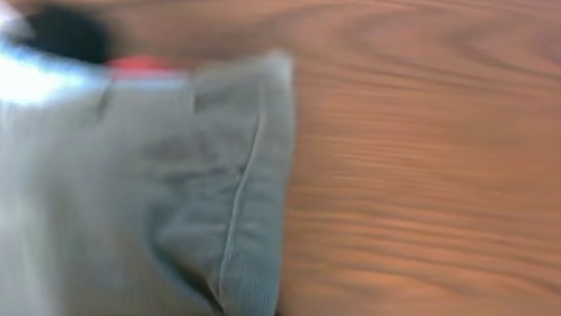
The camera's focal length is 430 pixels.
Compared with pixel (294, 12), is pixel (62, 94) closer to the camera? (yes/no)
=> Yes
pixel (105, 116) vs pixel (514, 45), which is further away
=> Pixel (514, 45)
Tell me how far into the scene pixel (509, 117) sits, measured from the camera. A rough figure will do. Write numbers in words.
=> Forty-three centimetres
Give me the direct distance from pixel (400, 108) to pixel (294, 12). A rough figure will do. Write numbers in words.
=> Fourteen centimetres
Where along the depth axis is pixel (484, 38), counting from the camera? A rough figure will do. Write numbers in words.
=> Forty-six centimetres
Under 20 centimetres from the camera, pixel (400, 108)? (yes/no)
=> No
